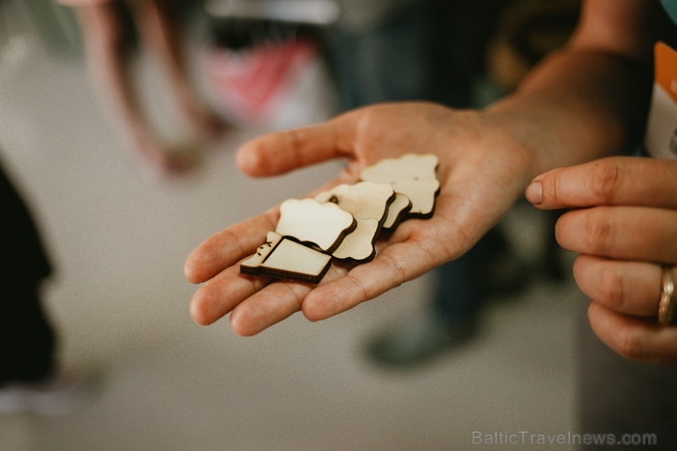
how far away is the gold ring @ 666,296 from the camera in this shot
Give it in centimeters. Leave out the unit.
23.1
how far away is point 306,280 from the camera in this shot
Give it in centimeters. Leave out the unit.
27.8
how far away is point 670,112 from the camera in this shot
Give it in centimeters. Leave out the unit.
27.8
